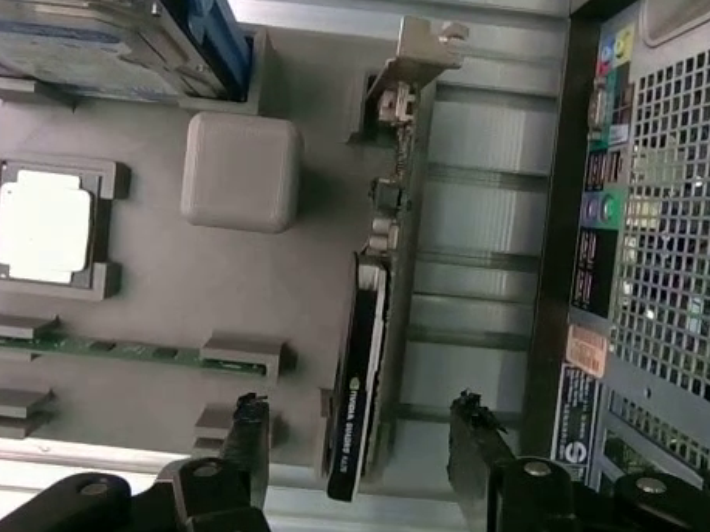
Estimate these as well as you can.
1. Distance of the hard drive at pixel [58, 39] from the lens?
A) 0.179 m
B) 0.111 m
A)
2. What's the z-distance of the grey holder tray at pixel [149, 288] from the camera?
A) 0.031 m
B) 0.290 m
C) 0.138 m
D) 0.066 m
B)
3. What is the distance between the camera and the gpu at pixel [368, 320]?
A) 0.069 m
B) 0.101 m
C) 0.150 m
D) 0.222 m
D)
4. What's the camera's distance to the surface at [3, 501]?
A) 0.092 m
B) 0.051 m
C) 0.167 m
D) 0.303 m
D)
